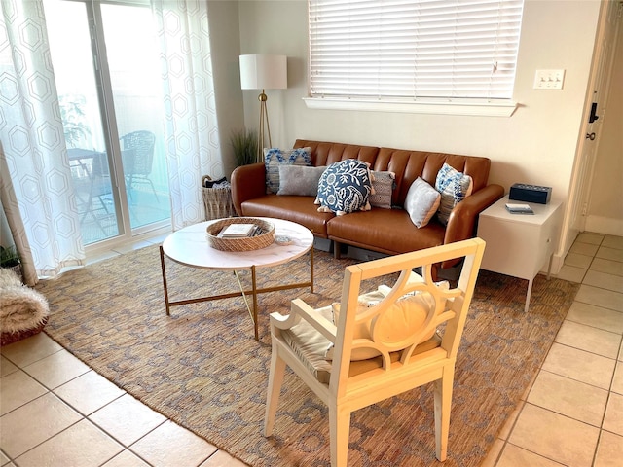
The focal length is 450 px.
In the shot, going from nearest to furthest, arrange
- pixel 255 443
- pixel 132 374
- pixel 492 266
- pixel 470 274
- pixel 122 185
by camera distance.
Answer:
1. pixel 470 274
2. pixel 255 443
3. pixel 132 374
4. pixel 492 266
5. pixel 122 185

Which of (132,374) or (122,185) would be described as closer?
(132,374)

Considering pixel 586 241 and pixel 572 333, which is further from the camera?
pixel 586 241

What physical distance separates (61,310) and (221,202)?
5.40 ft

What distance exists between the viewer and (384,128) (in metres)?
3.70

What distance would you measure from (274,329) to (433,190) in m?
1.73

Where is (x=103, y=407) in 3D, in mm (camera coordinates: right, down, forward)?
(-899, 752, 1957)

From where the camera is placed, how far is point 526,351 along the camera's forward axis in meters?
2.34

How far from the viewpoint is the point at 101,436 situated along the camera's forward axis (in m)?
1.80

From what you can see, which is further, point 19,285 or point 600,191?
point 600,191

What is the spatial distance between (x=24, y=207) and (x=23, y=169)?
0.25m

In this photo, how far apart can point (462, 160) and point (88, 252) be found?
9.76 feet

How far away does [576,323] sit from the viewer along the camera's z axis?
2605 mm

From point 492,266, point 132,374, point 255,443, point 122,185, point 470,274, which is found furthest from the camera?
point 122,185

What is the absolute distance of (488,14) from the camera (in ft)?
10.1

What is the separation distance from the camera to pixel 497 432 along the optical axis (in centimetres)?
181

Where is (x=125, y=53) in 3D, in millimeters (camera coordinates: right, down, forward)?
(-1497, -1442, 3633)

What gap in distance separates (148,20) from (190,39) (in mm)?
356

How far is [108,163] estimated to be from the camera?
12.1 feet

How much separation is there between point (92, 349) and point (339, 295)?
1438 millimetres

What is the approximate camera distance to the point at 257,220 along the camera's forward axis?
281 centimetres

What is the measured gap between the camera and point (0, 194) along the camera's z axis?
281cm

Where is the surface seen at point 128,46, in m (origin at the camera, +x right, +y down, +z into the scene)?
(-1.47, -1.51, 3.65)
